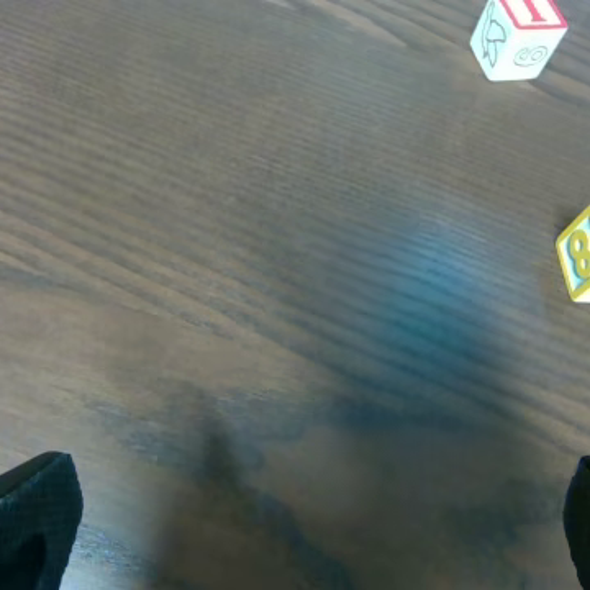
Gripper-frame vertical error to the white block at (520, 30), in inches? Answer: 2.9 up
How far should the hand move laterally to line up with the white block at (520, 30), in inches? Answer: 3.7 right
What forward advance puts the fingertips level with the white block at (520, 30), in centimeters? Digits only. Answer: 20.1
